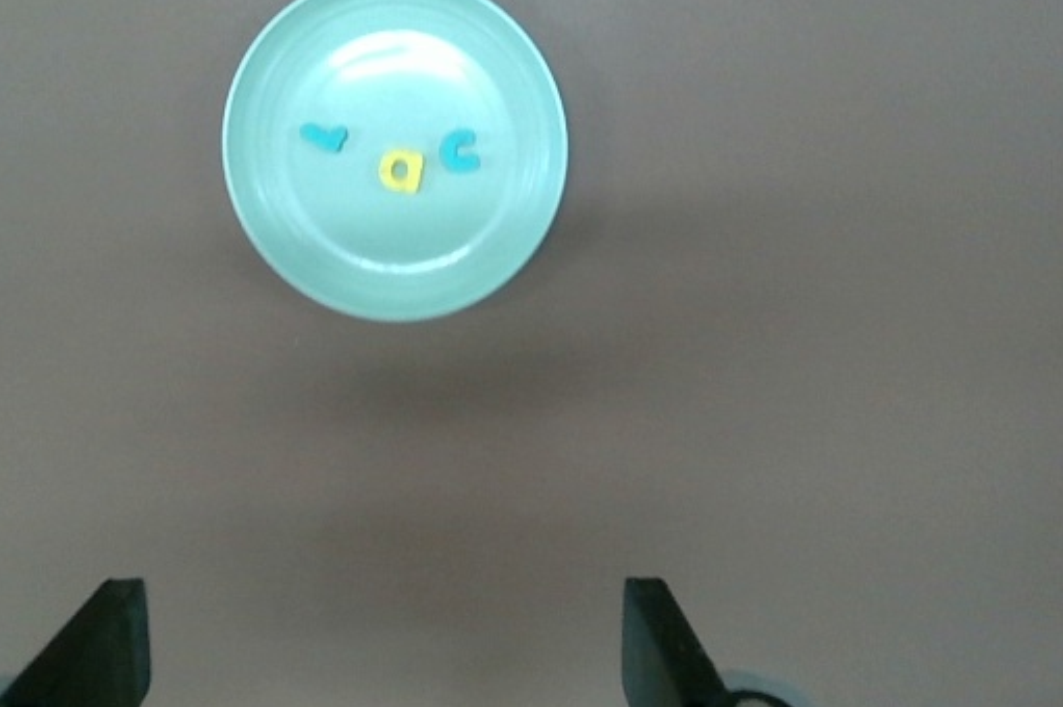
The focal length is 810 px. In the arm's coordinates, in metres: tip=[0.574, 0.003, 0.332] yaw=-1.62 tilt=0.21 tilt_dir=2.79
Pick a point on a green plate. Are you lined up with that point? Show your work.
Green plate: pixel (398, 125)
Spot straight below the gripper: (455, 236)
Gap right in the image ≈ -0.033 m
Gap up in the image ≈ 0.066 m
Image right, in the arm's axes = (cos(yaw), sin(yaw)) = (cos(-1.62), sin(-1.62)) = (-0.049, -0.999)
Image up, in the arm's axes = (-sin(yaw), cos(yaw)) = (0.999, -0.049)
Move = gap right * image right + gap up * image up = -0.033 * (-0.049, -0.999) + 0.066 * (0.999, -0.049) = (0.068, 0.030) m
Goal = tip + move = (0.574, 0.003) + (0.068, 0.030) = (0.642, 0.033) m
Length of the move = sqrt(0.068^2 + 0.030^2) = 0.074 m
Lined up (within 0.02 m)? 0.074 >= 0.02, so no
